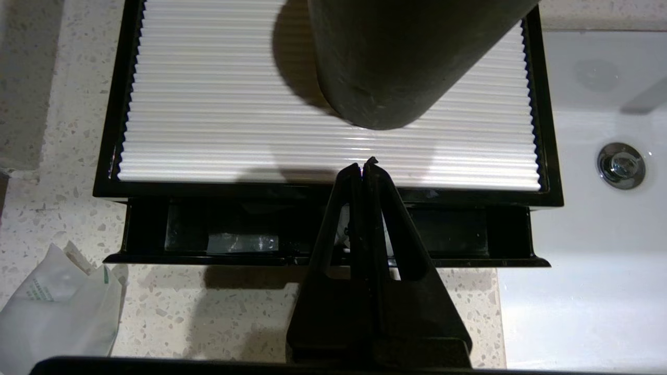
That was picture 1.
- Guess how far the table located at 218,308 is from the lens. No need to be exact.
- about 20 centimeters
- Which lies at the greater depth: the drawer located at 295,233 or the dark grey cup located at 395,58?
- the drawer
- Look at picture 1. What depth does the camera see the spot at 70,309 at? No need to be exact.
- about 17 centimeters
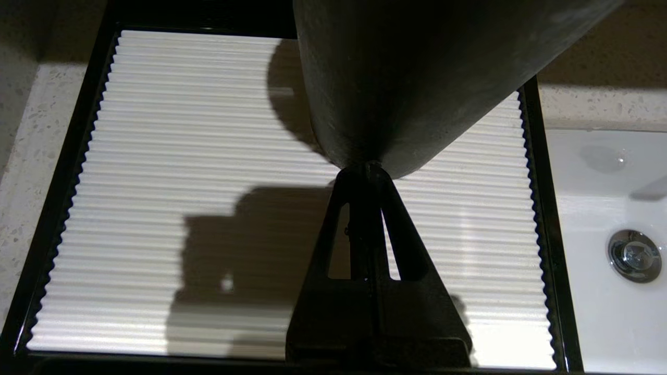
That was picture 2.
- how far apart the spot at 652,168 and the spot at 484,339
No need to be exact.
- about 30 centimeters
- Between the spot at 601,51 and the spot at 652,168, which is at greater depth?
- the spot at 652,168
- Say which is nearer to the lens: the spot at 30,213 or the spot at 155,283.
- the spot at 155,283
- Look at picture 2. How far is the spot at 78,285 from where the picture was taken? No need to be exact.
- about 13 centimeters
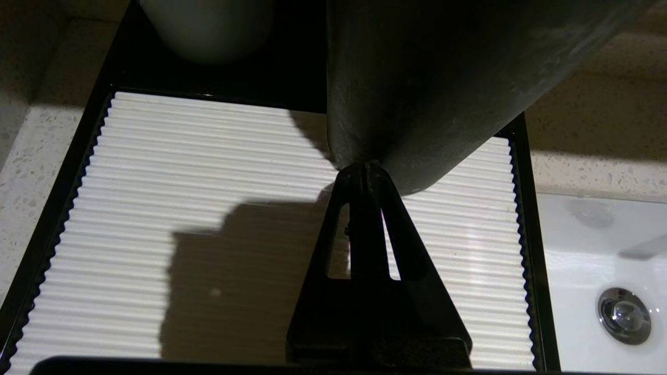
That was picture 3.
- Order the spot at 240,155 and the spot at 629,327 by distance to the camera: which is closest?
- the spot at 240,155
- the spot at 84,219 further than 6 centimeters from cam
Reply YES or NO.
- YES
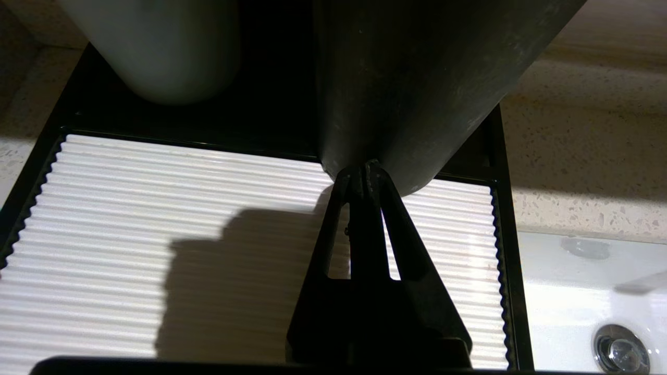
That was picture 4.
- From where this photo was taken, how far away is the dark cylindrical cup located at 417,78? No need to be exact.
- about 9 centimeters
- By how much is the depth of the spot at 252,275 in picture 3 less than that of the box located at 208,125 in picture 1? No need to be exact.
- 2 centimeters
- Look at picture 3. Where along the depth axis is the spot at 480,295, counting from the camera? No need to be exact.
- about 14 centimeters
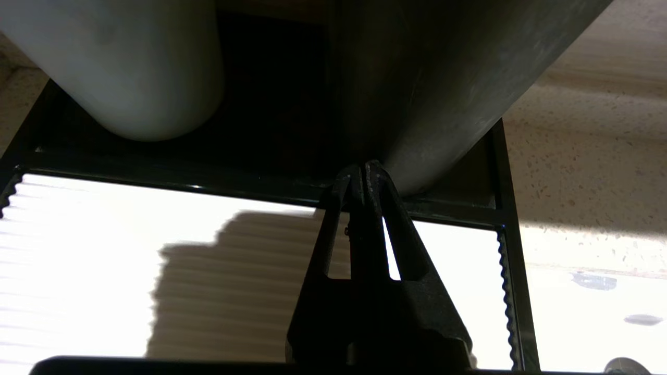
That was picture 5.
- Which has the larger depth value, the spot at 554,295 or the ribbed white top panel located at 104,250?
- the spot at 554,295
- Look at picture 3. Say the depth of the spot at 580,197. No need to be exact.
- about 25 centimeters
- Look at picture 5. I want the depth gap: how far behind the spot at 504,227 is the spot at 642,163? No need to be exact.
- about 11 centimeters
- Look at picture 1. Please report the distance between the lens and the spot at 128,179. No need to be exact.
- about 15 centimeters
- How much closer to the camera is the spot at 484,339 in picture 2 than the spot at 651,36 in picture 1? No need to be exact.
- 15 centimeters
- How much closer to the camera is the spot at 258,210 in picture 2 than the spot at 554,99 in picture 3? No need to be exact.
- 13 centimeters
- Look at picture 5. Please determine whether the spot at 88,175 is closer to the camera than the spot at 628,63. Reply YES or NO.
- YES
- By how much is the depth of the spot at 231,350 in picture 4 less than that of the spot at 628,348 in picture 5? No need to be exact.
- 22 centimeters
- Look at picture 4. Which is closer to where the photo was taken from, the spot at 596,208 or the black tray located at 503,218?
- the black tray located at 503,218
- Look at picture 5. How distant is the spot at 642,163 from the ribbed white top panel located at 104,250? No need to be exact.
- about 34 centimeters
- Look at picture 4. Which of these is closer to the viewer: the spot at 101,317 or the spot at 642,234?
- the spot at 101,317
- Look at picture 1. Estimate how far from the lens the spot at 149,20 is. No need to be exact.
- about 17 centimeters
